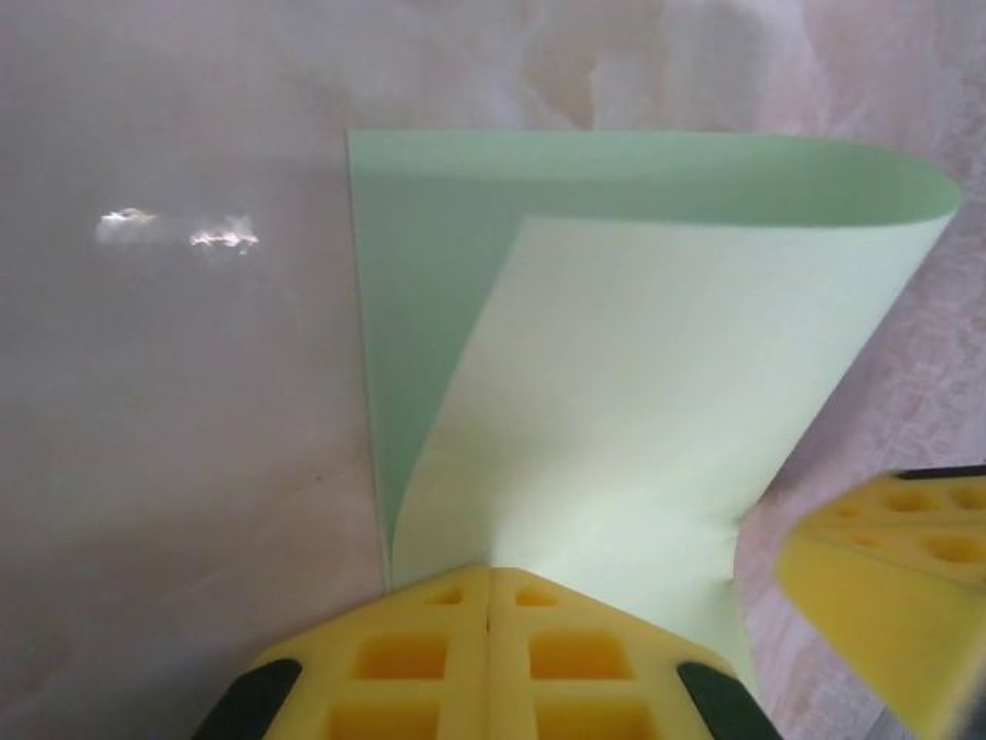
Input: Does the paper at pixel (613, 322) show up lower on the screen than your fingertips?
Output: No.
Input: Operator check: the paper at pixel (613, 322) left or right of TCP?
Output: Right.
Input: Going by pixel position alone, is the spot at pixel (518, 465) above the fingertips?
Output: Yes.
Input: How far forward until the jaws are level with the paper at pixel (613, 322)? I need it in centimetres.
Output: 0.8 centimetres.
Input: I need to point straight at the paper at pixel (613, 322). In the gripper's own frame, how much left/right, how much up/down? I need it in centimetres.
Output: Right: 1.7 centimetres, then up: 4.2 centimetres.
